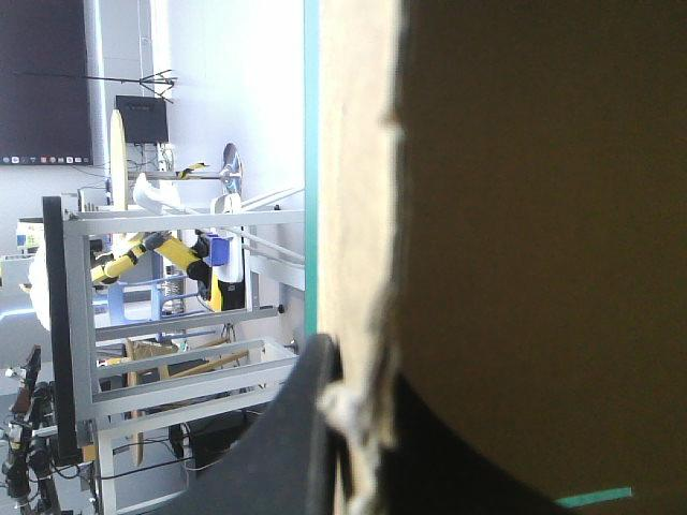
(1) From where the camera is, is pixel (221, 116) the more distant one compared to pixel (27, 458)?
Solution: yes
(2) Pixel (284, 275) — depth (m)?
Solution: 2.94m
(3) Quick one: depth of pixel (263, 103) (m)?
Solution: 2.94m
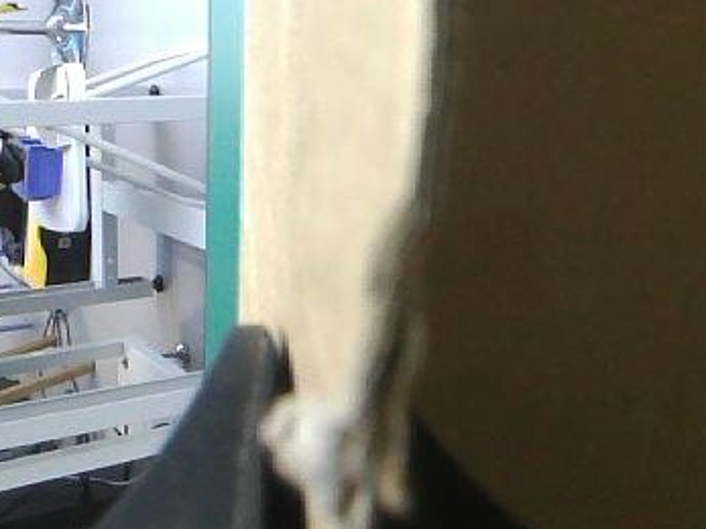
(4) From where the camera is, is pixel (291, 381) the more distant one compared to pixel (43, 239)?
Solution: no
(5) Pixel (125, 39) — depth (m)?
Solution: 2.92m
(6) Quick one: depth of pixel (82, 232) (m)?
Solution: 3.31m
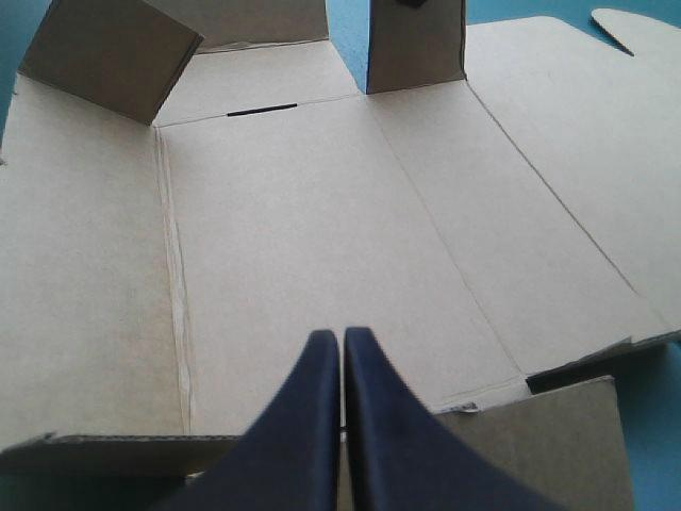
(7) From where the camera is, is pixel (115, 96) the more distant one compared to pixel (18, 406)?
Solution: yes
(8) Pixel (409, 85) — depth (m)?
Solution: 0.48m
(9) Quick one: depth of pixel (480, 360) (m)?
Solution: 0.30m
